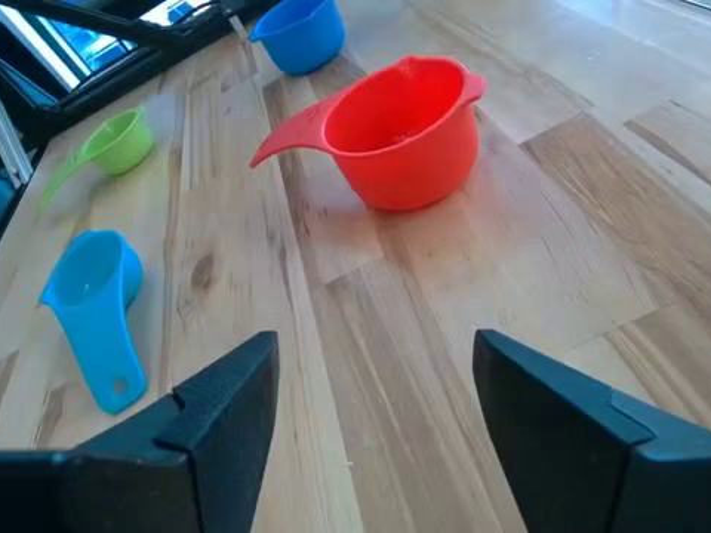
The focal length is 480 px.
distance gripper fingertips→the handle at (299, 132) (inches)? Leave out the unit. 7.5
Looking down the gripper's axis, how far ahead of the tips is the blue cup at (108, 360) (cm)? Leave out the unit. 13.3
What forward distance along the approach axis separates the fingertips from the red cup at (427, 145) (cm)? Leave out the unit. 13.0
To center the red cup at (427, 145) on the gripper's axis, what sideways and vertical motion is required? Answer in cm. right by 3.1, then up by 3.1
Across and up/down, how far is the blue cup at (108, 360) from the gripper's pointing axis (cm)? left by 13.6, then down by 8.5
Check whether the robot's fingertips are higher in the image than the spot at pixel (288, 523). yes
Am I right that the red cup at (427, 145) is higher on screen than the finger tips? yes
